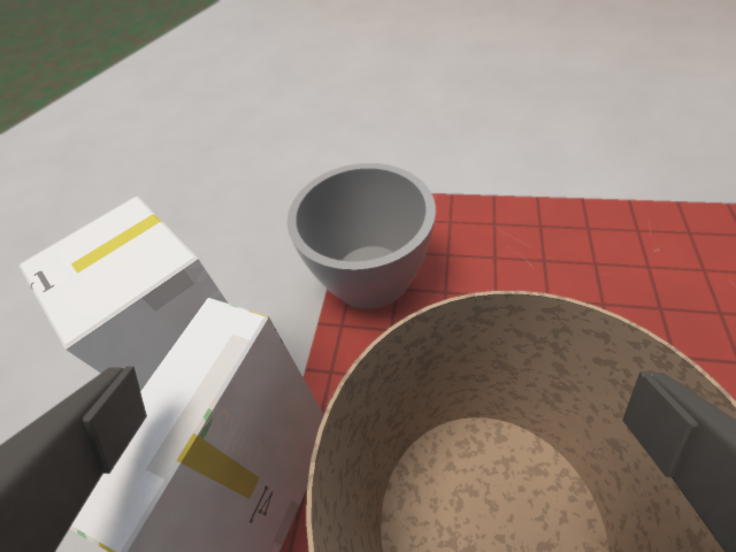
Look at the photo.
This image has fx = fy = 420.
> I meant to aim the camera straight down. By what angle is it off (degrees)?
37
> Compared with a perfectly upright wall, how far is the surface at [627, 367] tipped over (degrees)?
5
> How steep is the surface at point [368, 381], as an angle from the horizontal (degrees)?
86
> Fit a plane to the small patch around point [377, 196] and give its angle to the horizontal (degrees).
79
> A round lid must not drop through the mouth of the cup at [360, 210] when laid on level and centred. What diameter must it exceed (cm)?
6.4
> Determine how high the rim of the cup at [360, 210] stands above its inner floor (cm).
5.0
